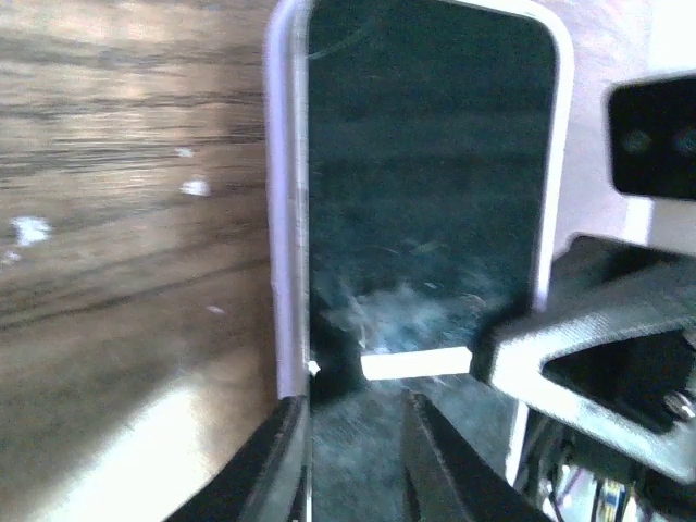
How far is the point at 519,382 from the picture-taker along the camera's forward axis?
0.389 feet

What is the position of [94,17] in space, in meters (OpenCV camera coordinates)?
(-0.047, -0.045, 0.077)

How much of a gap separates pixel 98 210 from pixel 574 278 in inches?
5.52

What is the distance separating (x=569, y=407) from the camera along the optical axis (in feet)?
0.399

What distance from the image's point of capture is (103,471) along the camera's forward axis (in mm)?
91

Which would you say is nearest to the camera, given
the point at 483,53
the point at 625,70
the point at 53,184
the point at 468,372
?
the point at 53,184

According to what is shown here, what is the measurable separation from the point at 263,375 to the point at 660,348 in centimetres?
11.9

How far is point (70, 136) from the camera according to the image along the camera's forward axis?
0.252 feet

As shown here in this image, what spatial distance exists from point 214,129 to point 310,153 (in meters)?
0.025

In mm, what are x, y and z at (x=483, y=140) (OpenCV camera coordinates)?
(33, -31, 107)

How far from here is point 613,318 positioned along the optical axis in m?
0.116

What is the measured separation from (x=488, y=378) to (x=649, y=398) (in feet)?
0.172

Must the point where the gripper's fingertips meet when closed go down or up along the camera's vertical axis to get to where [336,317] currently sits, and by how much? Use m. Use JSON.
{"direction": "up", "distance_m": 0.022}

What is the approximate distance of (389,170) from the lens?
0.100 metres

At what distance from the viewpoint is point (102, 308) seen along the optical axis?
0.086 m

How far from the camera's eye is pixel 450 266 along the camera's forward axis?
0.111 m

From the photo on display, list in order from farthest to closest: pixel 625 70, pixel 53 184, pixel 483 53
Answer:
pixel 625 70 > pixel 483 53 > pixel 53 184

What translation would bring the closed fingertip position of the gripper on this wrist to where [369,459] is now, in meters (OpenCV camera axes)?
(0.004, 0.020, 0.023)

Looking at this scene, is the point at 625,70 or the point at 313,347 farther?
the point at 625,70

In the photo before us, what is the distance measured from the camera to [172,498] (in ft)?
0.342

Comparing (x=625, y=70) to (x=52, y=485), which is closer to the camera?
(x=52, y=485)

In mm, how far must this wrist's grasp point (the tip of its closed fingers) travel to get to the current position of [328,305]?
27

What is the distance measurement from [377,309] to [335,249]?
0.019m

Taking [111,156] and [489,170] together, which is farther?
[489,170]

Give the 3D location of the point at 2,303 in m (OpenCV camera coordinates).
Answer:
(-0.061, 0.007, 0.073)

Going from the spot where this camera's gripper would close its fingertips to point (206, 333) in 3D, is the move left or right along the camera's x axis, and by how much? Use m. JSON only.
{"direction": "left", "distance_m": 0.037}

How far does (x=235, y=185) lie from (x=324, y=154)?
0.085 ft
